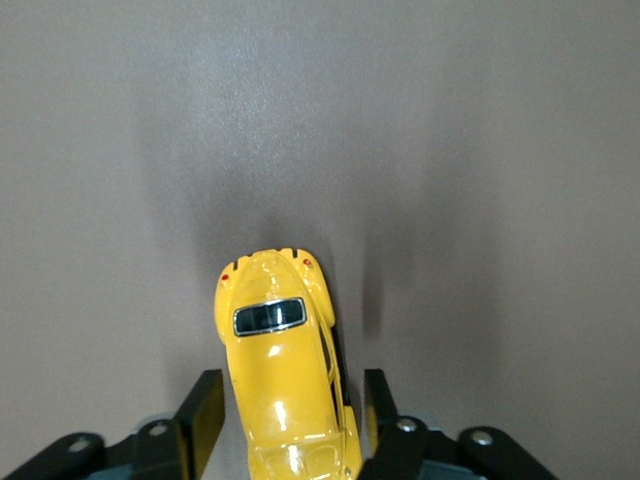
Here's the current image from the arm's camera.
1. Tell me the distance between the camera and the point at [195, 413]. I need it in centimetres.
12.5 centimeters.
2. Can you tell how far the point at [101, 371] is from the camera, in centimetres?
17.7 centimeters.
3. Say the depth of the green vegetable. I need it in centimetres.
Can't see any green vegetable.
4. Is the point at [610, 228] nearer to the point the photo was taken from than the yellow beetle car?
Nope.
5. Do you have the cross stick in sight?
Nope.
